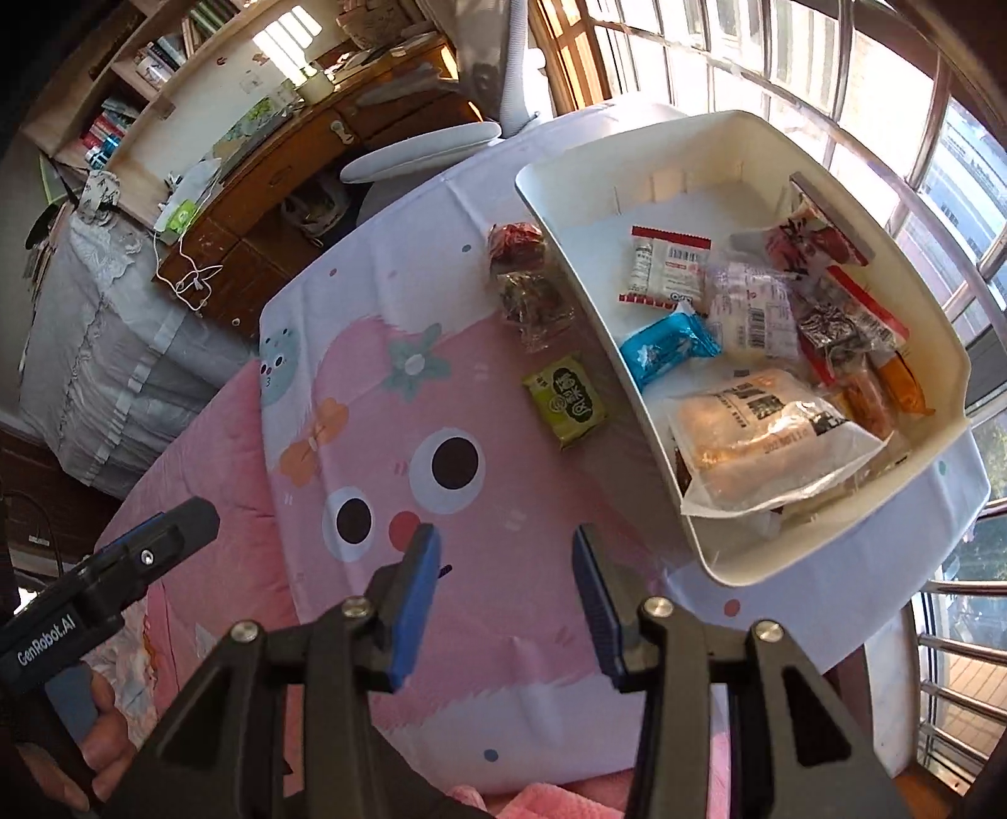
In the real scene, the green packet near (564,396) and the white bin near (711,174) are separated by 0.280 m, point to point.
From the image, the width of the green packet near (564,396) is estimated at 0.042 m.
